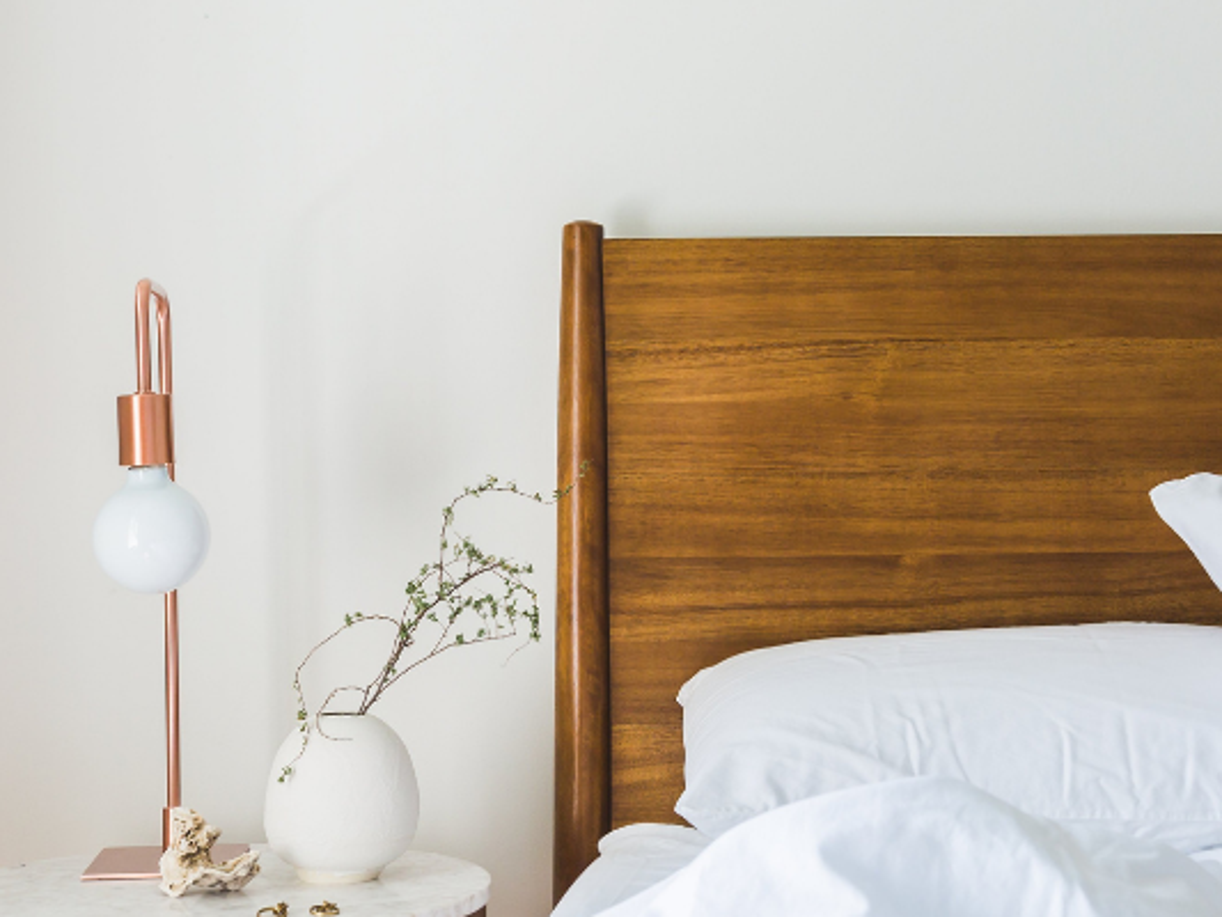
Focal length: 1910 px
Input: Would you mind estimating how wide the seashell is, in meters?
Output: 0.07 meters.
Input: Estimate the headboard post's real width, not how big it looks in the image. Give it in meters.
Output: 0.04 meters.
Input: Hey, how wide's the white ceramic vase at (342, 801), in meters?
Output: 0.13 meters.
Input: How far is the twig in vase at (443, 608) from where the picture was taken, in meters?
Output: 1.81 meters.
Input: How far does the table lamp at (154, 551) extend at its longest, in meters?
Output: 0.49 meters.
